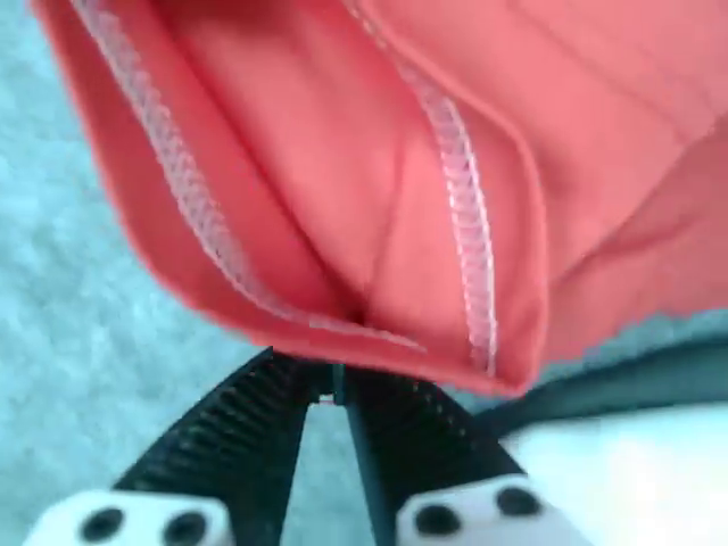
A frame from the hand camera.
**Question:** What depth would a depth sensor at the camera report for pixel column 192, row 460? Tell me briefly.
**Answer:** Roughly 8.6cm.

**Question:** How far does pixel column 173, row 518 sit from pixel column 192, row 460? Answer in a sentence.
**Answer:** It comes to 1.4cm.

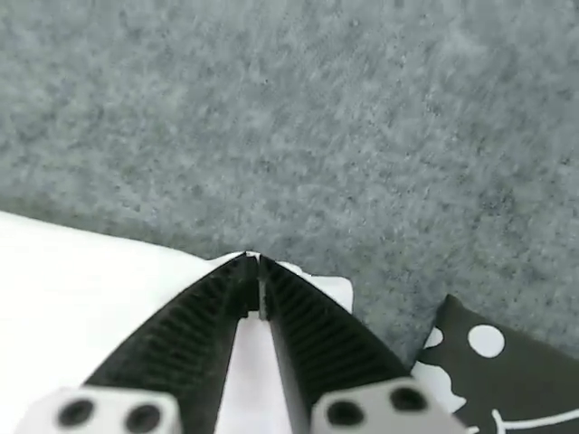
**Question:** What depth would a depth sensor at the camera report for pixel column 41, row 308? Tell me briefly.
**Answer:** Roughly 12.2cm.

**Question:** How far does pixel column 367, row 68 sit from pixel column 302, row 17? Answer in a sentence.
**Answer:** It comes to 2.6cm.

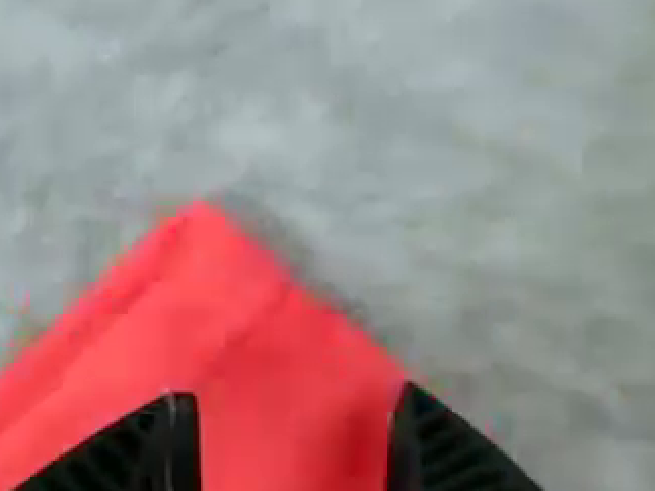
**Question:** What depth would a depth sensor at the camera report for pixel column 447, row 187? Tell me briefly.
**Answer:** Roughly 14.2cm.

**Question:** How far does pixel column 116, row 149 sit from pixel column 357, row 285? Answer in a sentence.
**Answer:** It comes to 4.3cm.

